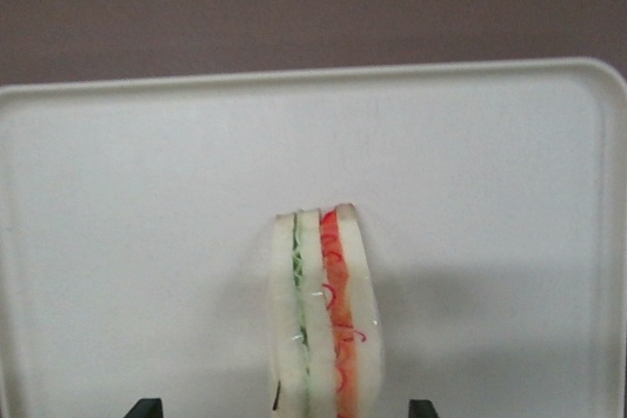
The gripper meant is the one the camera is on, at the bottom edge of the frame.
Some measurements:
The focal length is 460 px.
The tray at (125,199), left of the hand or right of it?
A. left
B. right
A
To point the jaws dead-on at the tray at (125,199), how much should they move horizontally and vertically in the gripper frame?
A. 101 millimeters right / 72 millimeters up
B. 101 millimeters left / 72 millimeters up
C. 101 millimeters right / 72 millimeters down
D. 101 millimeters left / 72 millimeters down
B
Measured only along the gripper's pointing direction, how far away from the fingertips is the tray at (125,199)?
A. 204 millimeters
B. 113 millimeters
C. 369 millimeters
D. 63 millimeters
B
